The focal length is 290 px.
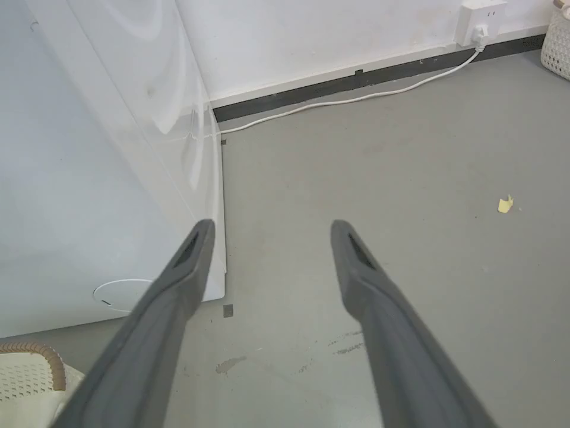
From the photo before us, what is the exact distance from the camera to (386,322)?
0.238ft

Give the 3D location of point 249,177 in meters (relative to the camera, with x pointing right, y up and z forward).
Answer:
(-0.083, 0.084, 0.651)

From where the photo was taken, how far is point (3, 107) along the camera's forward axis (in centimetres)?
17.4

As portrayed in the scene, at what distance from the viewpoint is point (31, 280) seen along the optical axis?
32.6 centimetres

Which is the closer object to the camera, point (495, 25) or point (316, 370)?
point (316, 370)

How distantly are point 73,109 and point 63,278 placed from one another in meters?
0.249

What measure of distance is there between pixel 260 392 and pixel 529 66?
0.978 m

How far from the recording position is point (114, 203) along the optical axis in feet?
0.840

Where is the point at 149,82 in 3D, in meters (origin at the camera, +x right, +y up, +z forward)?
(-0.153, 0.149, 0.311)

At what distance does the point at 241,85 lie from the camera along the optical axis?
28.77 inches

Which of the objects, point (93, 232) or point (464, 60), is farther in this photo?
point (464, 60)

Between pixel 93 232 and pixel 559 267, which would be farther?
pixel 559 267

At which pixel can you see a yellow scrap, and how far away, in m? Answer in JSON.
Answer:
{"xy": [505, 204], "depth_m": 0.525}

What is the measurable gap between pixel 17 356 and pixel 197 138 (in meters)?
0.389

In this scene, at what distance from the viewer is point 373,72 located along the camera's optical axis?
0.754 meters

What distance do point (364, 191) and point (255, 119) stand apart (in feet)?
1.215

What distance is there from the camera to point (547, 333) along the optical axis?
0.396 m

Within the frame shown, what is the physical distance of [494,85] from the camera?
72.3 centimetres

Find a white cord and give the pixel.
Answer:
(361, 98)
